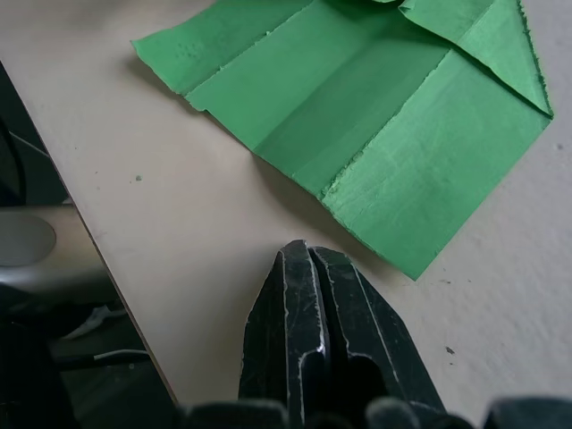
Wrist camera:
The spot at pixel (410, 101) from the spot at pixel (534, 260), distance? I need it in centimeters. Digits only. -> 6.1
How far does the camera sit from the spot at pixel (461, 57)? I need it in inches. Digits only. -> 4.8
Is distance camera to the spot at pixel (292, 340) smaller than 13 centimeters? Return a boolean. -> true
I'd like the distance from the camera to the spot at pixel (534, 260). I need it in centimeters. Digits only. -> 10.0
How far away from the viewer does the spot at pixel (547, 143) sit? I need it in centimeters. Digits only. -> 11.4
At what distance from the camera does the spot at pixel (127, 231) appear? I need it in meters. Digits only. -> 0.119
